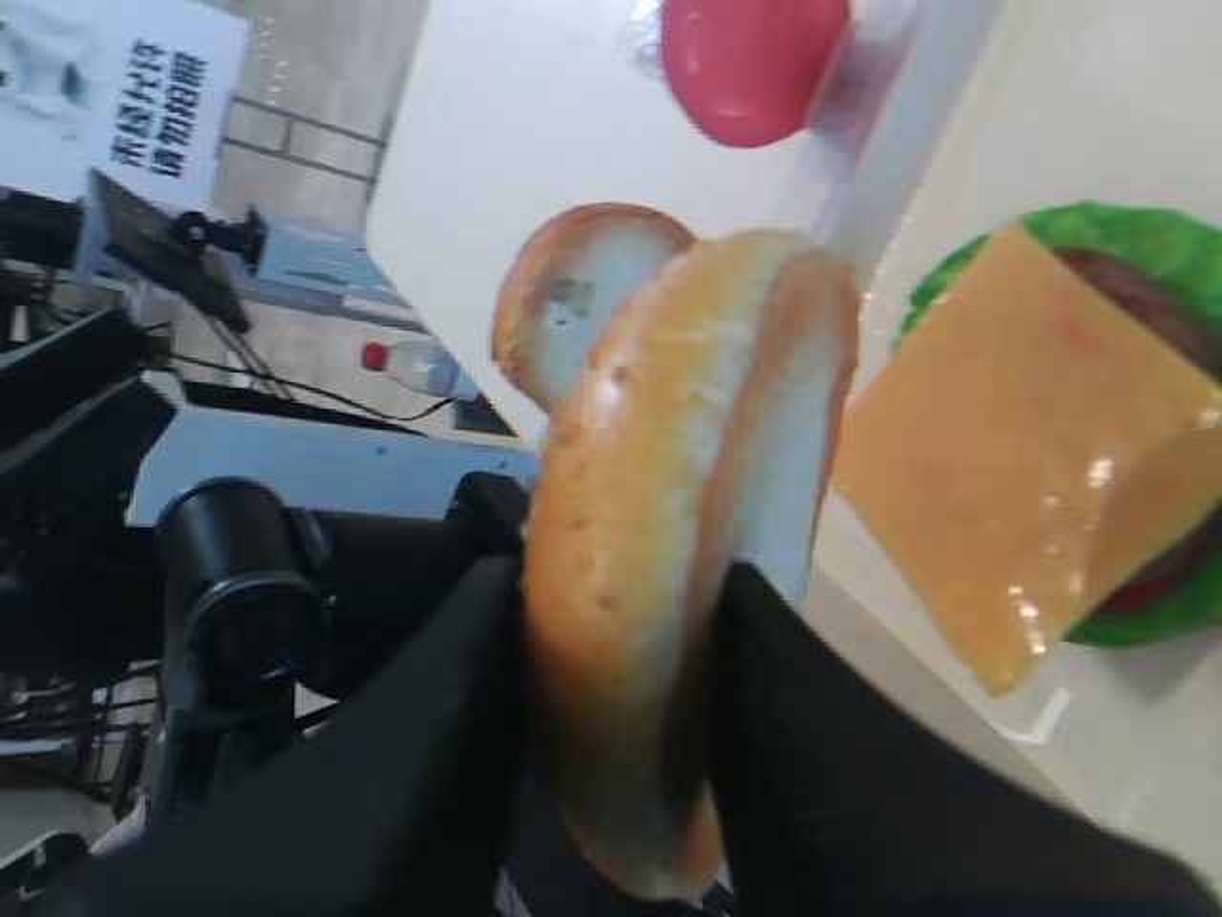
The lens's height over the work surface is 0.273 meters.
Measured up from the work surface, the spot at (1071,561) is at 0.053 meters.
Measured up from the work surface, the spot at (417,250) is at 0.000 meters.
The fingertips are 0.197 meters off the work surface.
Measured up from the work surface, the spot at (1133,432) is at 0.052 meters.
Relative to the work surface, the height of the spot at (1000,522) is 0.055 meters.
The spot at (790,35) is 0.049 meters above the work surface.
